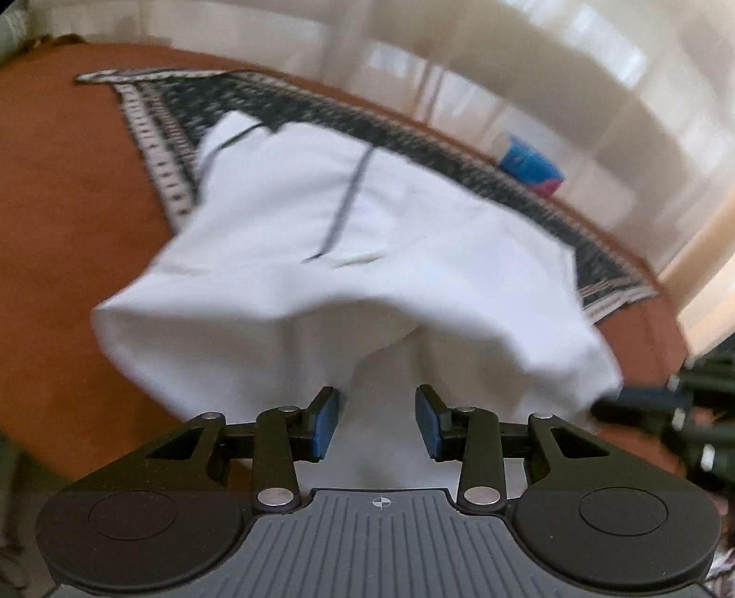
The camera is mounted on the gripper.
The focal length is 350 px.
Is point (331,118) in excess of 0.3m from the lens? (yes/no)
yes

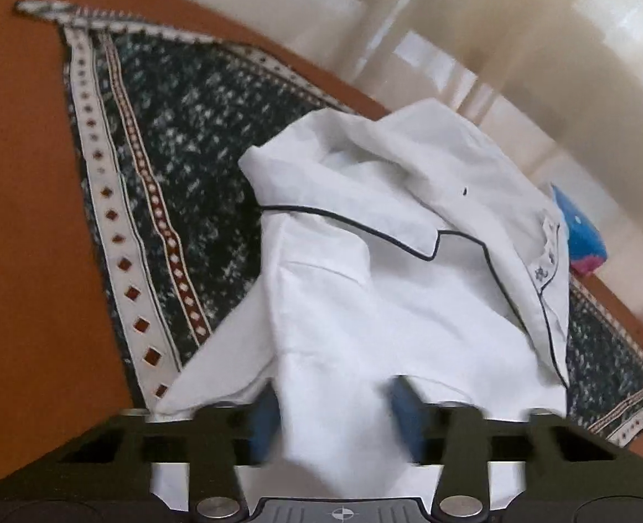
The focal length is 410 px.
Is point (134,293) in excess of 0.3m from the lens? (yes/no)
no

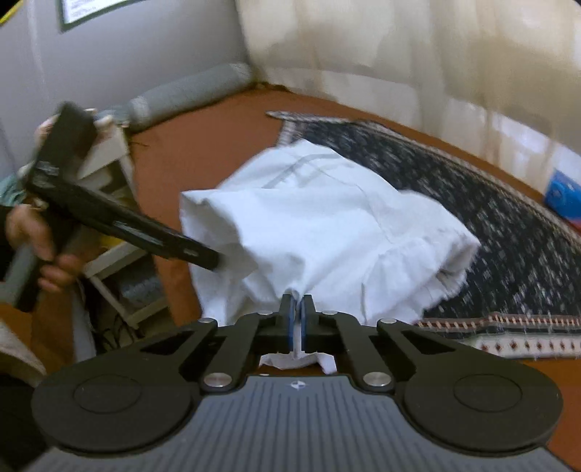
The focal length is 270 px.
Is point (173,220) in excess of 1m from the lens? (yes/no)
no

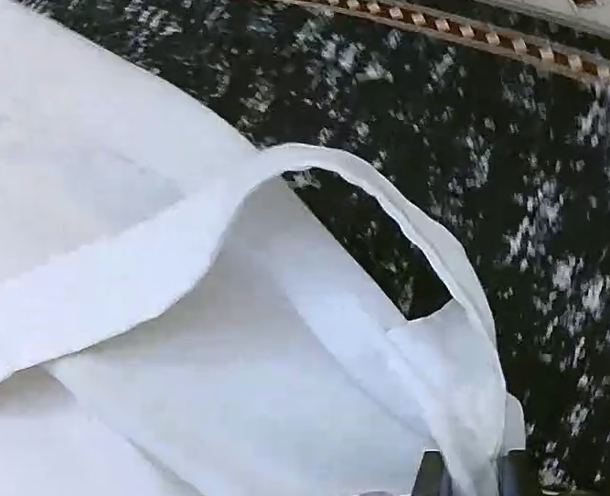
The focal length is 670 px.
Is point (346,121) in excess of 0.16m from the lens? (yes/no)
yes

